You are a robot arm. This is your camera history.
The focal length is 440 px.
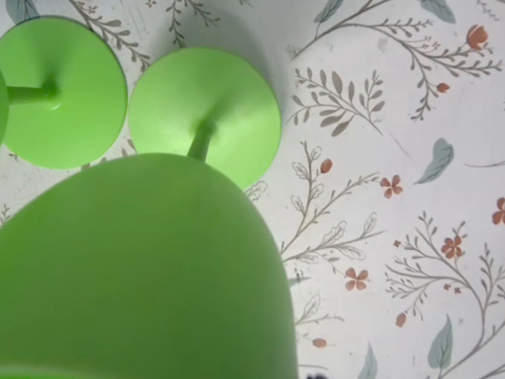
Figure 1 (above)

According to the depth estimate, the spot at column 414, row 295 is 251 mm from the camera.
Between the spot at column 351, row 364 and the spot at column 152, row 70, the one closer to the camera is the spot at column 152, row 70.
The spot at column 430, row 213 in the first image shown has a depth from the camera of 240 mm.
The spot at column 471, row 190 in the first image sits 235 mm from the camera.
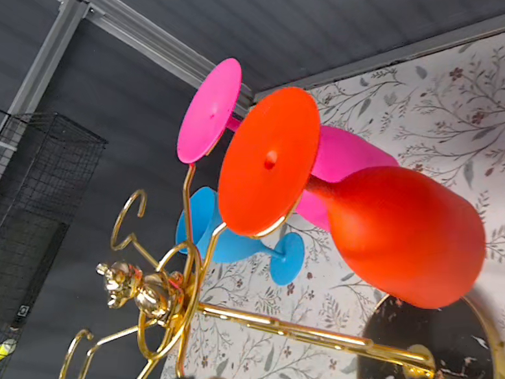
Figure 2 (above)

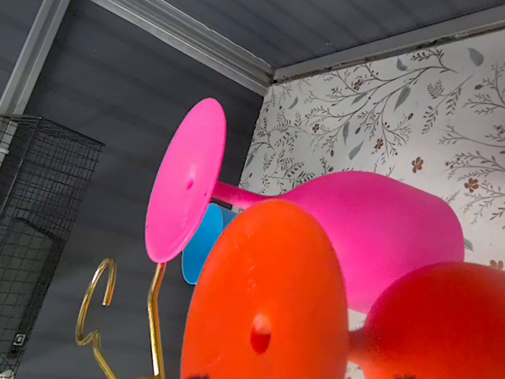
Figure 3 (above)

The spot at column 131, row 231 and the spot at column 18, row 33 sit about 335 mm from each other.
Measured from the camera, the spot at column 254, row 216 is 143 mm away.
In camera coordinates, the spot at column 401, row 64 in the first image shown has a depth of 224 mm.
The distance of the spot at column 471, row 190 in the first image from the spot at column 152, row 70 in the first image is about 185 mm.
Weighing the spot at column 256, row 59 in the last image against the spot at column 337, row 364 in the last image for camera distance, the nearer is the spot at column 337, row 364 in the last image.
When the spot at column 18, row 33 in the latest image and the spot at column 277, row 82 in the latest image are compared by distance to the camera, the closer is the spot at column 18, row 33 in the latest image.
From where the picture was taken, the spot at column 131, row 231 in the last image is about 782 mm away.
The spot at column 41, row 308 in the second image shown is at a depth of 781 mm.
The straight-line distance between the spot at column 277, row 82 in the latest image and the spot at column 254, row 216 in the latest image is 713 mm.
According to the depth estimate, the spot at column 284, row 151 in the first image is 239 mm from the camera.
